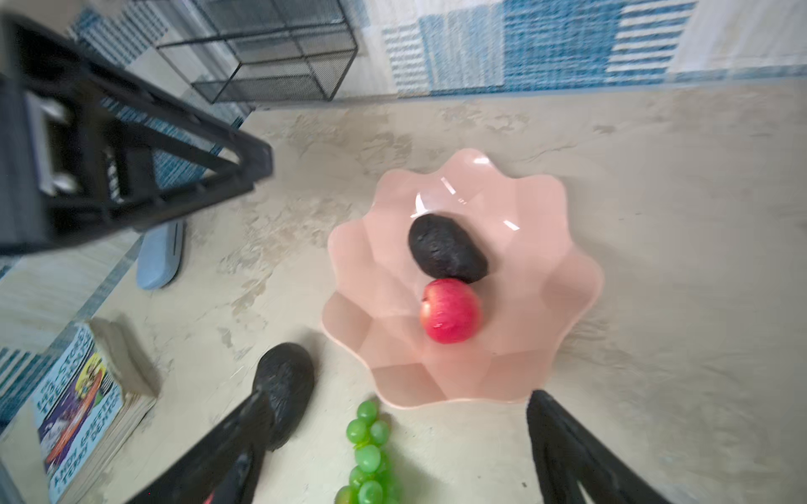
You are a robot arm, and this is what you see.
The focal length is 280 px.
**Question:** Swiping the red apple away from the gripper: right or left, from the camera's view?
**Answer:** Right.

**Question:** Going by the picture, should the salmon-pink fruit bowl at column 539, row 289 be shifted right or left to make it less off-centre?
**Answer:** Left.

